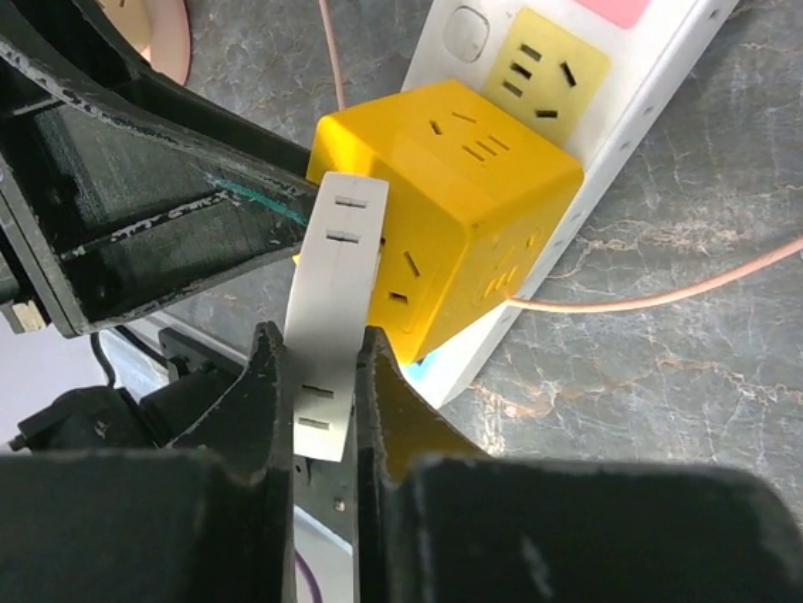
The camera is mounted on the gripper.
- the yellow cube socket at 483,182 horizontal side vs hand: right
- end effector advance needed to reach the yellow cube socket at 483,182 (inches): 1.6
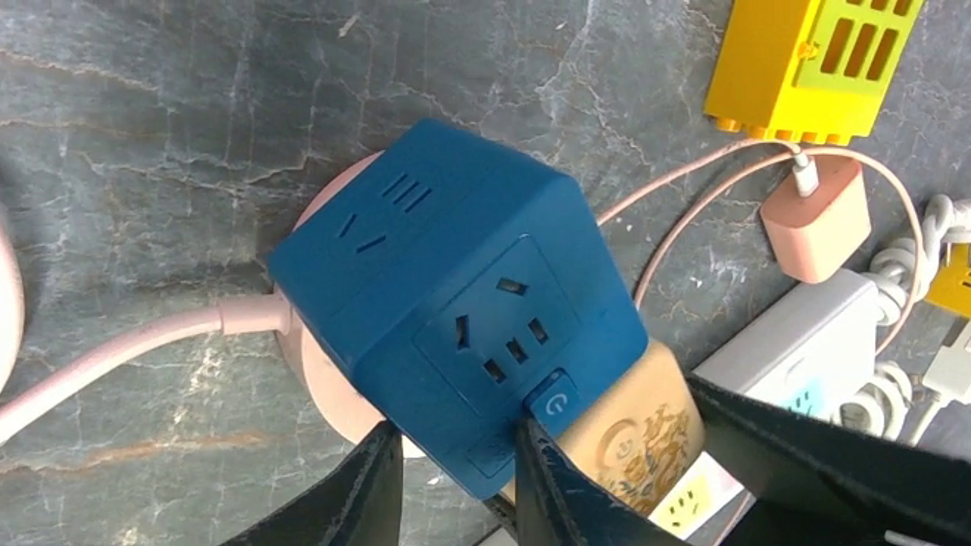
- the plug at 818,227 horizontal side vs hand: right
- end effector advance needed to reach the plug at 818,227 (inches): 5.5
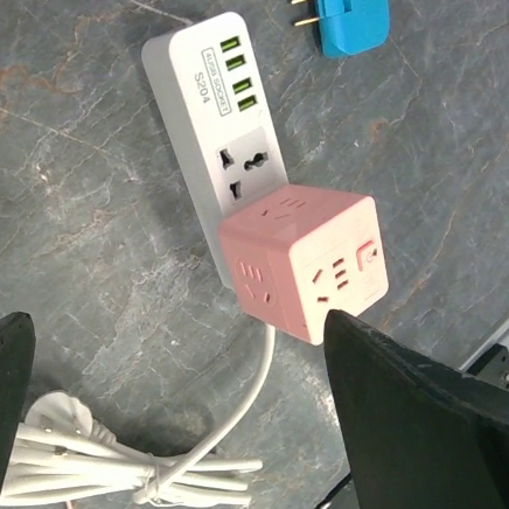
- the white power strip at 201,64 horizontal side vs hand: right
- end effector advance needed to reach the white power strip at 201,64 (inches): 6.1
